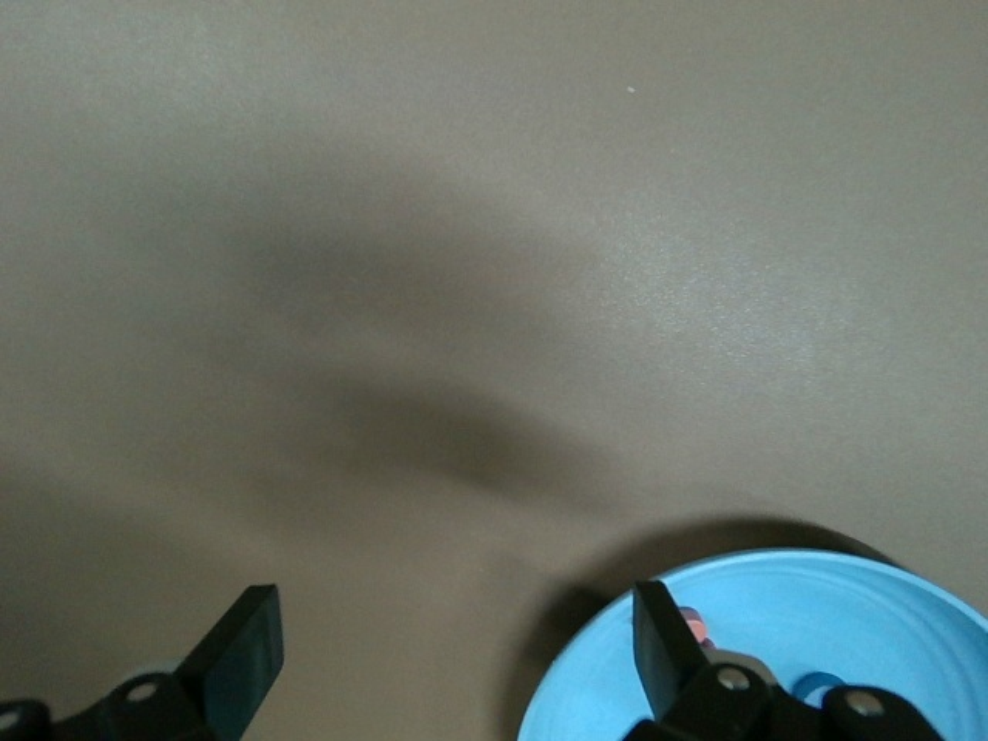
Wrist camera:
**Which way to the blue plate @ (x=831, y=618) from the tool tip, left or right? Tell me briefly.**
Right.

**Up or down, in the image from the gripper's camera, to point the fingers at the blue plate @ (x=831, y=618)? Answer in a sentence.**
That's a move down.

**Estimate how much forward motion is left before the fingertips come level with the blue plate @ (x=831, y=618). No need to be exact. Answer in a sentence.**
I'd say 2 inches.

